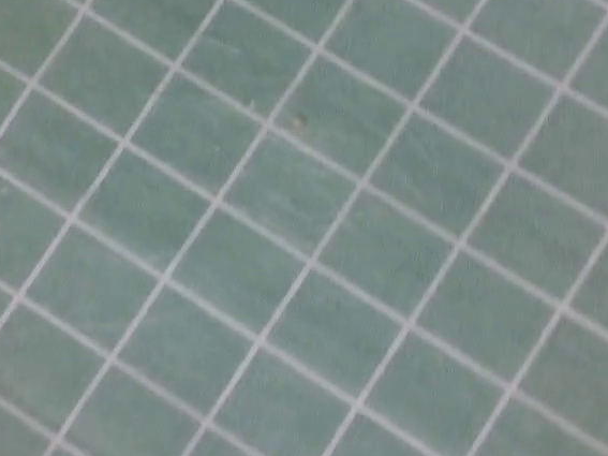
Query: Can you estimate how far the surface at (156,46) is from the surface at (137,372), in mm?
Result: 143
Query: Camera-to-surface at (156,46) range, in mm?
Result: 431
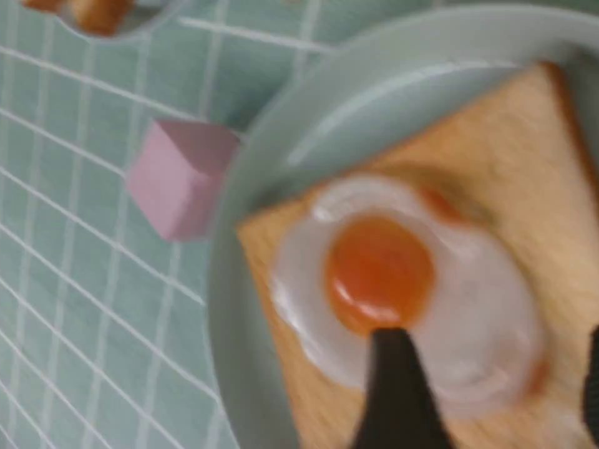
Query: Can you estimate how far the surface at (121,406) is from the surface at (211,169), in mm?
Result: 185
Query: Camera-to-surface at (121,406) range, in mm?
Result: 323
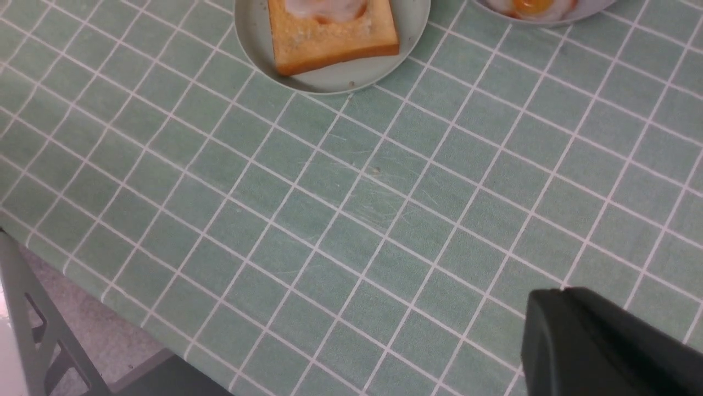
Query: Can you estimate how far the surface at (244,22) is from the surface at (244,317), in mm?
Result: 282
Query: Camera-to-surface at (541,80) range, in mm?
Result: 457
